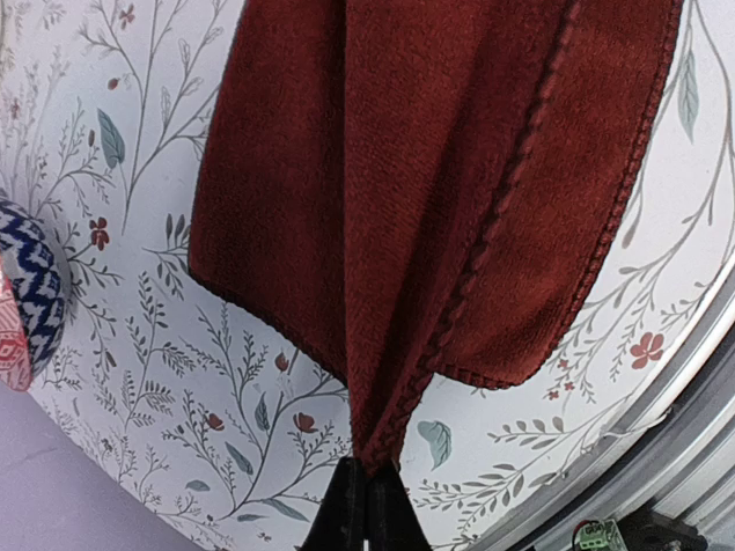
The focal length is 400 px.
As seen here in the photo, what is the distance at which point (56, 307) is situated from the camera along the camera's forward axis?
0.159m

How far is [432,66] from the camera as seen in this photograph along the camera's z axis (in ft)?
0.336

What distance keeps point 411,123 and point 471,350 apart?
0.076m

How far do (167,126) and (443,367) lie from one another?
5.71 inches

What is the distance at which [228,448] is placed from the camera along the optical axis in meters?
0.193

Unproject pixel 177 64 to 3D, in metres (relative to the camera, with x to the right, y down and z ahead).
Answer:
(-0.077, -0.086, 0.132)

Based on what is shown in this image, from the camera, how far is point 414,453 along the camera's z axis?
15.8 cm

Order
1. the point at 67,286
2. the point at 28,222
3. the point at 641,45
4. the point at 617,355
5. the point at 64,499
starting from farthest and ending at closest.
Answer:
the point at 64,499 > the point at 67,286 > the point at 28,222 > the point at 617,355 > the point at 641,45

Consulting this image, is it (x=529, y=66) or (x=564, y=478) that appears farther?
(x=564, y=478)

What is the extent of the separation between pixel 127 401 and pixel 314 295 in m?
0.163

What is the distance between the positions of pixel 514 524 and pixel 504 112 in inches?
7.49

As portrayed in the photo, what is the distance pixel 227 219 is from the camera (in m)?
0.144

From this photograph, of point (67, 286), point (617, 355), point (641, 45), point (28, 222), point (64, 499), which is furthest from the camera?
point (64, 499)

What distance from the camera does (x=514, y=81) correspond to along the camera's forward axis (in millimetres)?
97

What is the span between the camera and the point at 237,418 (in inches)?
7.15

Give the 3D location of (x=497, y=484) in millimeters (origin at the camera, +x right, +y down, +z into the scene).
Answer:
(58, 93, 153)

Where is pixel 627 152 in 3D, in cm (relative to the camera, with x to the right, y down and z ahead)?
(8.1, -3.8, 10.1)

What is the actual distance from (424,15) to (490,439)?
154mm

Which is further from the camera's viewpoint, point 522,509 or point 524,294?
point 522,509

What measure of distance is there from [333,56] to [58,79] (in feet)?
0.549

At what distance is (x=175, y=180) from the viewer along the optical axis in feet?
0.487

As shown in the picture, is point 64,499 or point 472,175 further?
point 64,499

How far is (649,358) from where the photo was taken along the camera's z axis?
118 millimetres
